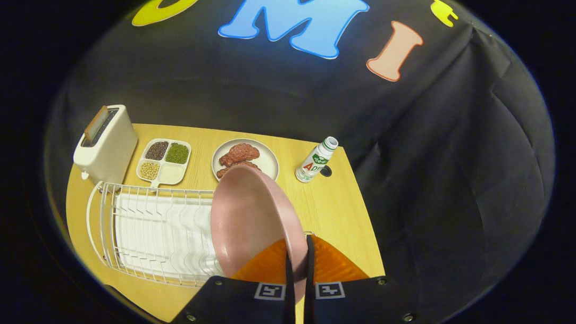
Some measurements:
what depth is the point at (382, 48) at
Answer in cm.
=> 38.6
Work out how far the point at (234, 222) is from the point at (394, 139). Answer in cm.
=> 87.2
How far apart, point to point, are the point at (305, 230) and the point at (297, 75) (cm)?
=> 53.2
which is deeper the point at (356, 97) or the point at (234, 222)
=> point at (356, 97)
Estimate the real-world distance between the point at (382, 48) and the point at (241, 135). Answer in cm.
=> 61.7
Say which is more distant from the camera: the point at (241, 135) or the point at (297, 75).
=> point at (241, 135)
